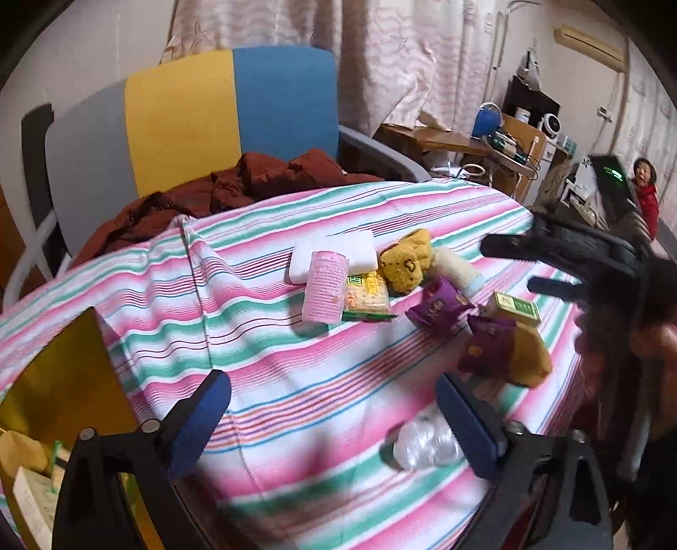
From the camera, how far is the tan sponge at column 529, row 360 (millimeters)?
201 mm
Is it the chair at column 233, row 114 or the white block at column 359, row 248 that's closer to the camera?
the white block
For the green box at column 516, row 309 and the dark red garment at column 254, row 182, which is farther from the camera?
the dark red garment
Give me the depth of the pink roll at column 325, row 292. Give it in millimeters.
220 mm
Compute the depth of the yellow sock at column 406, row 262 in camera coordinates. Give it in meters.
0.268 m
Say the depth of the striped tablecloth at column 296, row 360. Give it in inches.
8.8 in
